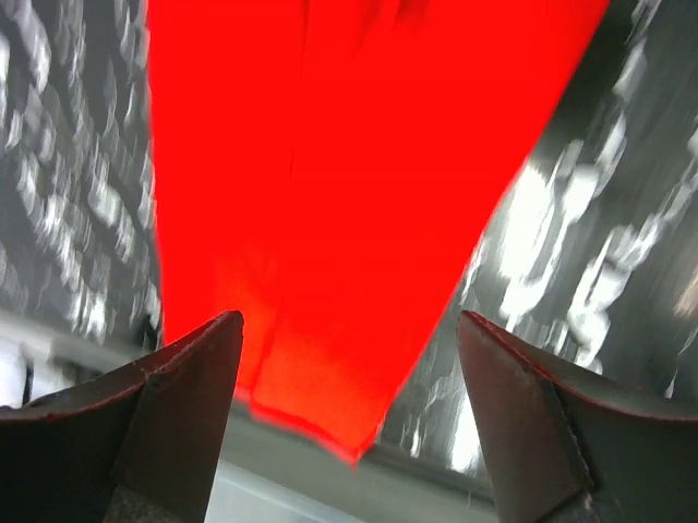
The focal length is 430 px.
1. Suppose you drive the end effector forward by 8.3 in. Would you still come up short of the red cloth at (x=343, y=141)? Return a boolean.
False
